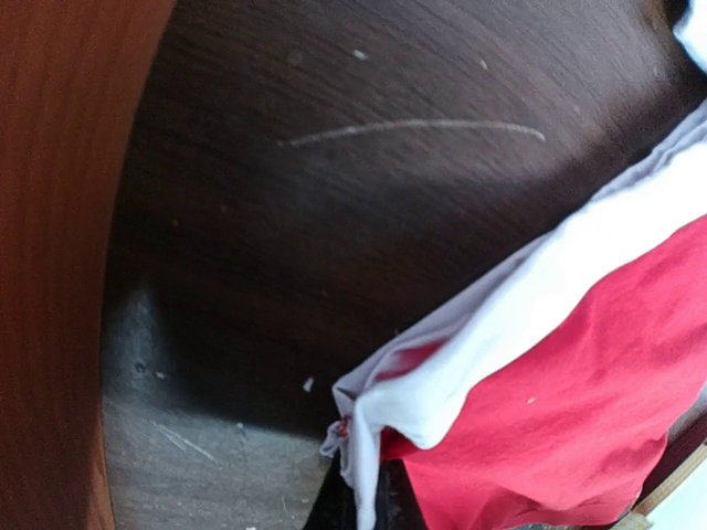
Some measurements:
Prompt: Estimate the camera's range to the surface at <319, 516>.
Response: 6.3 centimetres

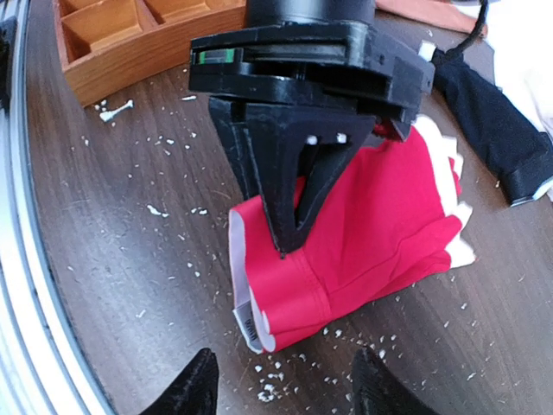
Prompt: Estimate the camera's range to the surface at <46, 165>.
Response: 19.5 centimetres

